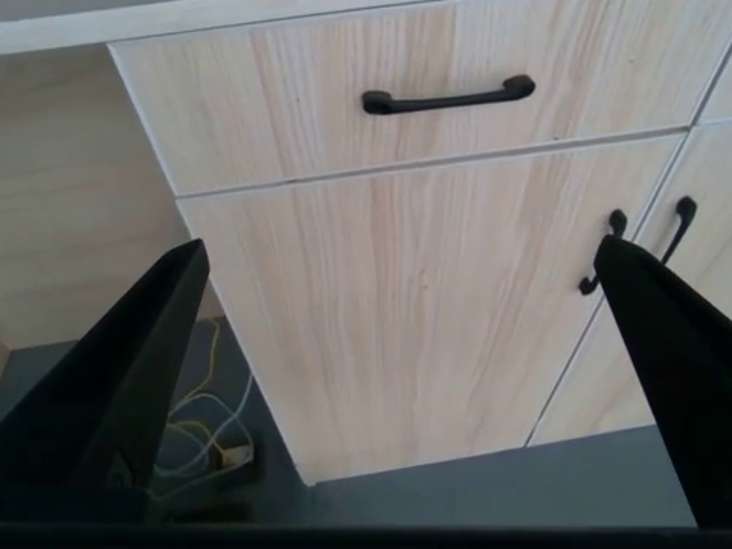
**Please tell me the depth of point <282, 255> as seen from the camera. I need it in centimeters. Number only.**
50.5

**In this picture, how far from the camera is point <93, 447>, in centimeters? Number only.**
7.0

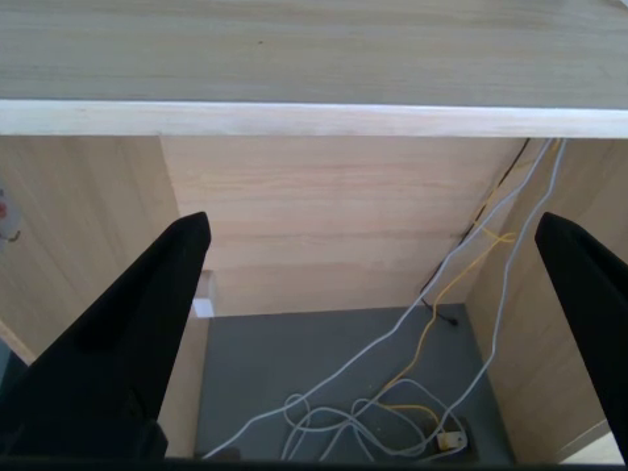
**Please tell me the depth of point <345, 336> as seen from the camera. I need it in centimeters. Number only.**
119.1

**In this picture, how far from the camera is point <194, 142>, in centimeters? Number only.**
79.8

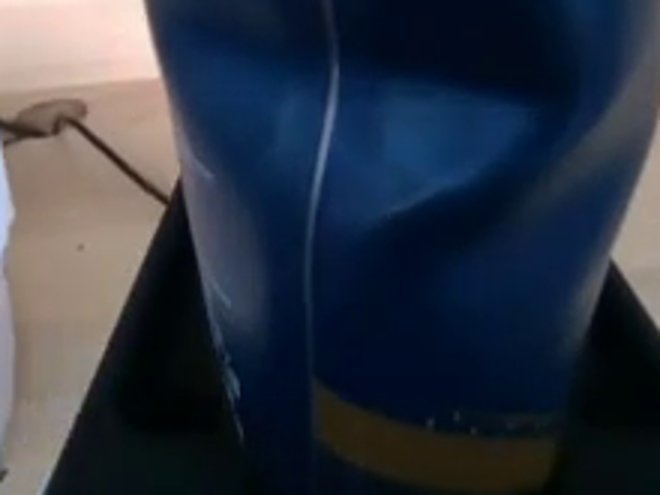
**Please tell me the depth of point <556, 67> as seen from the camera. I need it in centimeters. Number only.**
5.3

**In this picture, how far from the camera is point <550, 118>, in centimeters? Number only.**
5.4

